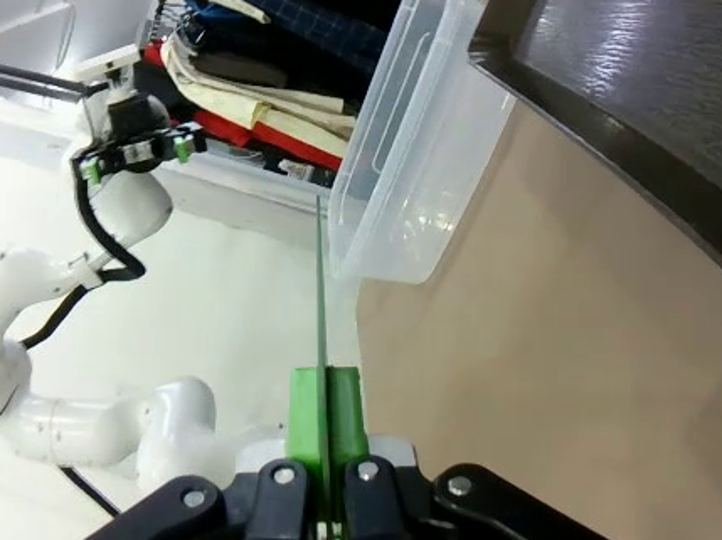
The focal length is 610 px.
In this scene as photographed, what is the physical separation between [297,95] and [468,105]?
4.399ft

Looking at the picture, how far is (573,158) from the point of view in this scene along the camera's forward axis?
1.435 ft

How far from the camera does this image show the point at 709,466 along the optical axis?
9.54 inches

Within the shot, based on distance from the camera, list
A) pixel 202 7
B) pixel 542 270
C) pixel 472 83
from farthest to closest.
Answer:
pixel 202 7 > pixel 472 83 > pixel 542 270

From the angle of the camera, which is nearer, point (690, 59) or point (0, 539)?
point (690, 59)

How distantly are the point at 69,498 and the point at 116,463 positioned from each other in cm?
219.3

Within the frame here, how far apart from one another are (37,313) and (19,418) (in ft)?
4.428

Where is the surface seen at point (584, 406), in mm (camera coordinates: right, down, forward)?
(138, 84, 351)

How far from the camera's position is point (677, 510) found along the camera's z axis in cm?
25.2

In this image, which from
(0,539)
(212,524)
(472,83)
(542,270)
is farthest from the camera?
(0,539)

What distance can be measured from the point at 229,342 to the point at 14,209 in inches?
34.32

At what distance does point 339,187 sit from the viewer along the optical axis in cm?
75.7

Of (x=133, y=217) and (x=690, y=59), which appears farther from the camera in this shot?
(x=133, y=217)

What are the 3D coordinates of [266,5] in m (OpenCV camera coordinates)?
(-0.256, -0.733, 1.563)

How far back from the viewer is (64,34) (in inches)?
142.57

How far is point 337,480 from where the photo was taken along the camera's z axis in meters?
0.133

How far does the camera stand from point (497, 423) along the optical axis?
1.462 ft

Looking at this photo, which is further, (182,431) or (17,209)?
(17,209)

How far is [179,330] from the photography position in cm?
204.2

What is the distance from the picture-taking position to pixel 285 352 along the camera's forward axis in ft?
6.903

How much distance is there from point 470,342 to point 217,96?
1.463 m

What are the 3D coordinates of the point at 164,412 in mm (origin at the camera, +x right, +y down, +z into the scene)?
(-294, 219, 866)

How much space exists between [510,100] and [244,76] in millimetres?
1344
